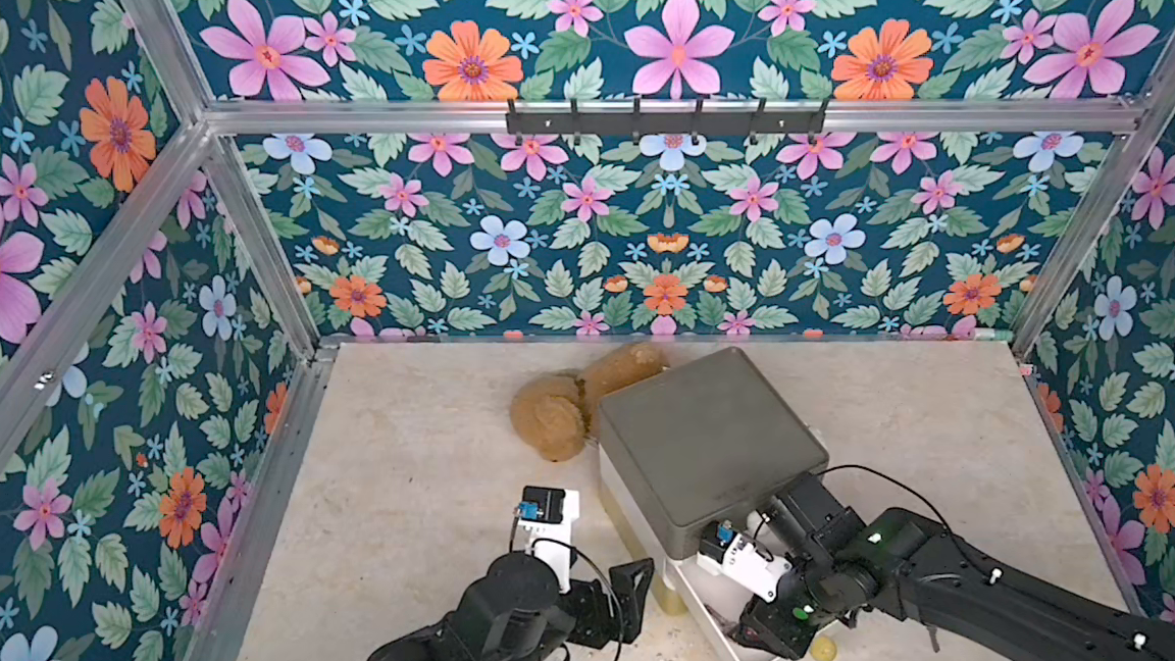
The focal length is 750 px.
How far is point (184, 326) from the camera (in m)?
0.961
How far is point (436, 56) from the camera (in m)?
0.908
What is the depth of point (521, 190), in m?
1.054
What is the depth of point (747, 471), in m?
0.812
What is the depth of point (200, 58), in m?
0.910
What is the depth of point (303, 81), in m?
0.927
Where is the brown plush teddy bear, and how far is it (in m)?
(558, 413), 0.993 m
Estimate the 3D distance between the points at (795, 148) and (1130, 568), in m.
0.728
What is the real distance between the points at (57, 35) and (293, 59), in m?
0.236
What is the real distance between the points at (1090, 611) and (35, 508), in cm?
91.1
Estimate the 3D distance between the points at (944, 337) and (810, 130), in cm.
49.2
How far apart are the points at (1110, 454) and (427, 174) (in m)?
1.035
